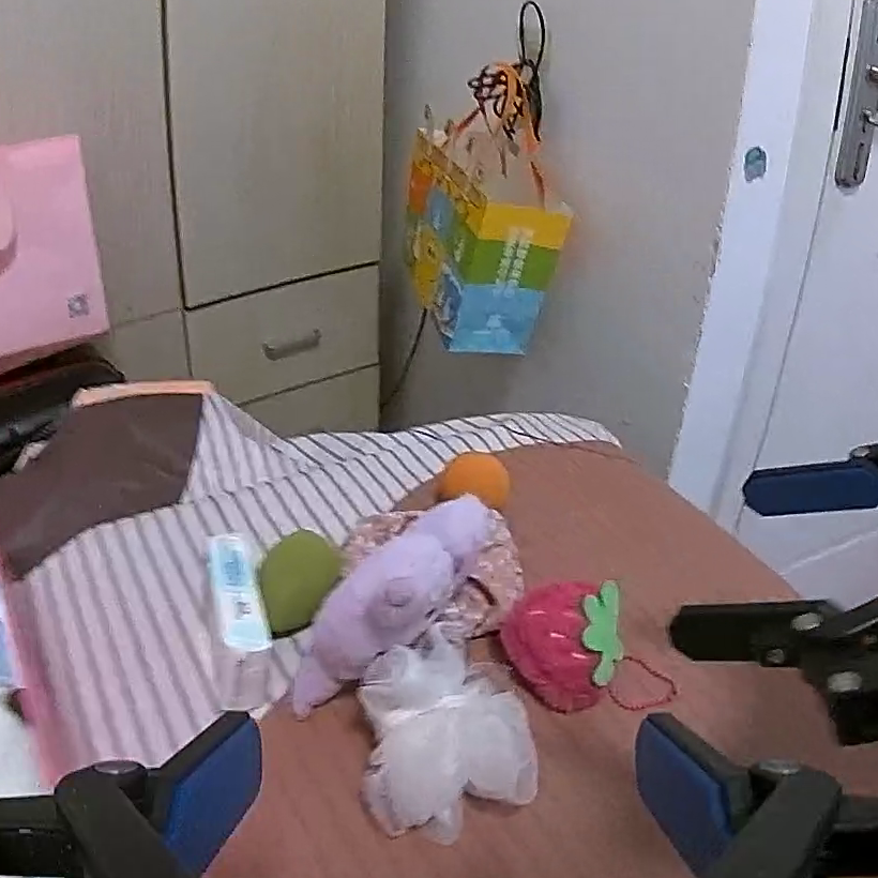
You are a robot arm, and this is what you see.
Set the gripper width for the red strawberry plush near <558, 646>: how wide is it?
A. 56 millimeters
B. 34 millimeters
A.

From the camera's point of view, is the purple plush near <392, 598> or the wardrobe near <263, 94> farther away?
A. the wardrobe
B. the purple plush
A.

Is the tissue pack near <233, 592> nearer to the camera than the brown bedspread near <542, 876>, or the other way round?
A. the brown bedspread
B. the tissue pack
A.

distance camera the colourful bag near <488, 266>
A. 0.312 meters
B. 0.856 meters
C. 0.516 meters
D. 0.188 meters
B.

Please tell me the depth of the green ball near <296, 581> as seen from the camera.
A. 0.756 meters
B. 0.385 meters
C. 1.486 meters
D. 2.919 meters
B.

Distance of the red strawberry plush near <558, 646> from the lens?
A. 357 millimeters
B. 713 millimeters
A.

